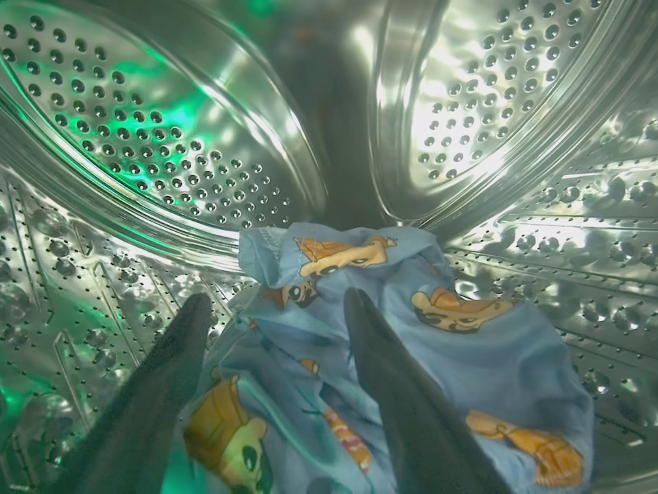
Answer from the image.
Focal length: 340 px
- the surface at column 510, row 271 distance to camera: 12in
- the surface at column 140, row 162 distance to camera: 11in
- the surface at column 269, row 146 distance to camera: 11in
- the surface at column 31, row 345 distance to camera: 8in
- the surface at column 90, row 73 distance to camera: 9in
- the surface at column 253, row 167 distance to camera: 12in
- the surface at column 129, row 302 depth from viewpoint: 10in
